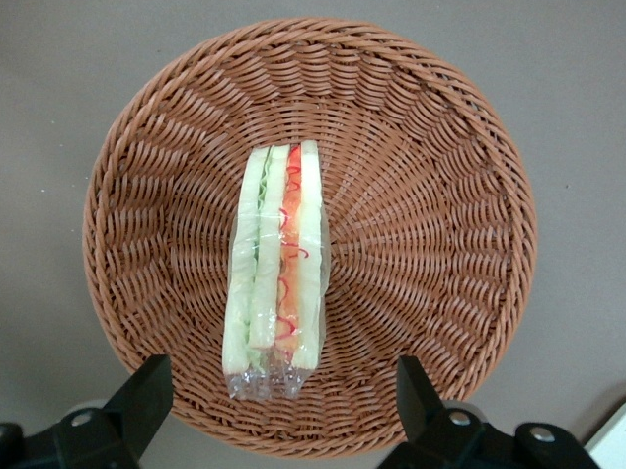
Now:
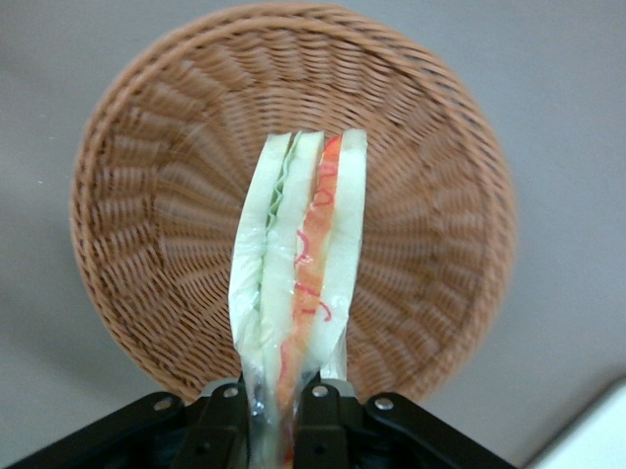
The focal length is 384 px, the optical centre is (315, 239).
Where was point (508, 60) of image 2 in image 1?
[517, 86]
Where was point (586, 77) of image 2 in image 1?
[588, 104]
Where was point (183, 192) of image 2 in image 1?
[198, 203]
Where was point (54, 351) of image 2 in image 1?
[40, 375]
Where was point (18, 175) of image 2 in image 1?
[19, 183]
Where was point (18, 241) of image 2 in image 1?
[11, 253]
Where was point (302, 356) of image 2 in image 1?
moved
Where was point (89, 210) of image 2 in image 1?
[104, 217]
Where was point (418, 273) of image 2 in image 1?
[434, 289]
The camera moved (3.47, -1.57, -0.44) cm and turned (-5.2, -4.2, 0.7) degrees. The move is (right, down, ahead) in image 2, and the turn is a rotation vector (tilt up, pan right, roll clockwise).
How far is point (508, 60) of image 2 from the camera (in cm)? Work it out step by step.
Same point in image 1: (517, 86)
Lens distortion: small
Without the rotation = (517, 86) rotated by (5.2, 4.2, -0.7) degrees = (562, 33)
Disparity in x = 562 - 508 = 54 px
Pixels from centre = 562 - 315 = 247 px
Depth = (focal length * move right - pixels from centre * move ahead) / disparity = (384 * 3.47 - 247 * (-0.44)) / 54 = (1332.48 - (-108.68)) / 54 = 1441.16 / 54 = 26.7 cm
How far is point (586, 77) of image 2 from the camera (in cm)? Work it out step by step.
Same point in image 1: (588, 104)
Lens distortion: small
Without the rotation = (588, 104) rotated by (5.2, 4.2, -0.7) degrees = (643, 50)
Disparity in x = 643 - 586 = 57 px
Pixels from centre = 643 - 315 = 328 px
Depth = (focal length * move right - pixels from centre * move ahead) / disparity = (384 * 3.47 - 328 * (-0.44)) / 57 = (1332.48 - (-144.32)) / 57 = 1476.8 / 57 = 25.9 cm
